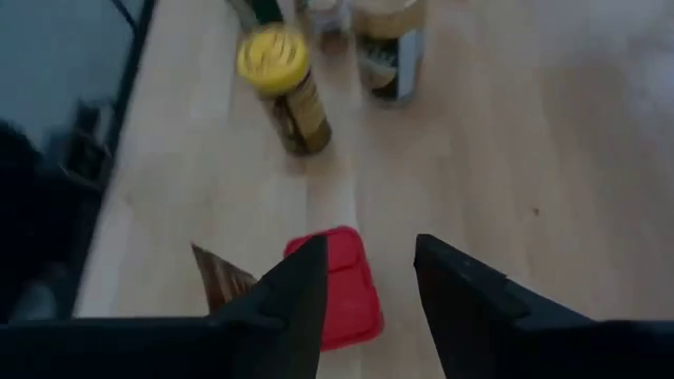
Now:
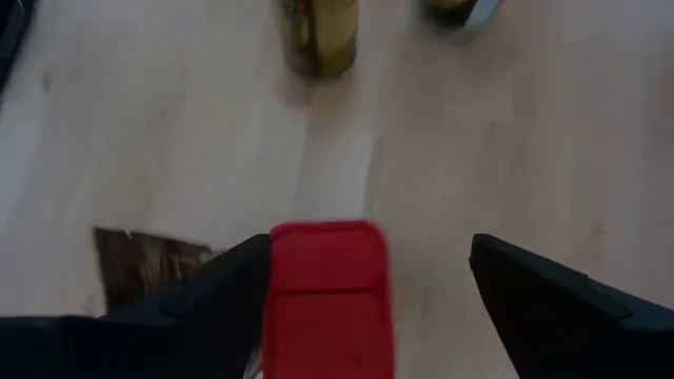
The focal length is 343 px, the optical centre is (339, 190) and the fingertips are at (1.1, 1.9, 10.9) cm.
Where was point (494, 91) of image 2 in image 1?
[433, 134]
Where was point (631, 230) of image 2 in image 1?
[560, 207]
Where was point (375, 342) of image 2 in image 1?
[363, 299]
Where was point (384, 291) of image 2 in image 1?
[363, 265]
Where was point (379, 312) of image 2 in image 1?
[362, 279]
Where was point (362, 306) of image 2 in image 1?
[352, 277]
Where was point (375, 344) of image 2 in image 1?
[363, 300]
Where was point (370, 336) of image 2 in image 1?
[359, 295]
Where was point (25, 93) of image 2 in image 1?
[116, 209]
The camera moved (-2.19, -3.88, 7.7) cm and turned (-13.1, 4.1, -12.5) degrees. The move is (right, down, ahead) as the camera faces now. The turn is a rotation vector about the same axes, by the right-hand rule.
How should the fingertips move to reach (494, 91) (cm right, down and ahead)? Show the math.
Same point in image 1: (433, 134)
Lens distortion: small
Corrected for the turn = (433, 134) rotated by (13.1, -4.1, 12.5) degrees = (431, 72)
Disparity in x = 431 - 494 = -63 px
Pixels from centre = 431 - 339 = 92 px
Depth = (focal length × move right - pixels from centre × move ahead) / disparity = (343 × (-2.19) - 92 × 7.7) / (-63) = (-751.17 - 708.4) / (-63) = -1459.57 / (-63) = 23.2 cm
Right of the camera = (x - centre x) × depth / focal length = (494 - 339) × 23.2 / 343 = 10.5 cm
Down from the camera = (y - centre y) × depth / focal length = (91 - 190) × 23.2 / 343 = -6.7 cm
Offset = (right, down, depth) - fingertips = (10.5, -6.7, 23.2) - (1.1, 1.9, 10.9) = (9.4, -8.6, 12.3) cm
Is that point where the fingertips would close? no
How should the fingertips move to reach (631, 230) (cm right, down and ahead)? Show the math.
Same point in image 1: (560, 207)
Lens distortion: small
Corrected for the turn = (560, 207) rotated by (13.1, -4.1, 12.5) degrees = (527, 173)
Disparity in x = 527 - 631 = -104 px
Pixels from centre = 527 - 339 = 188 px
Depth = (focal length × move right - pixels from centre × move ahead) / disparity = (343 × (-2.19) - 188 × 7.7) / (-104) = (-751.17 - 1447.6) / (-104) = -2198.77 / (-104) = 21.1 cm
Right of the camera ≈ 18.2 cm
Down from the camera ≈ 2.5 cm
Offset = (right, down, depth) - fingertips = (18.2, 2.5, 21.1) - (1.1, 1.9, 10.9) = (17.1, 0.6, 10.2) cm
Is that point where the fingertips would close? no
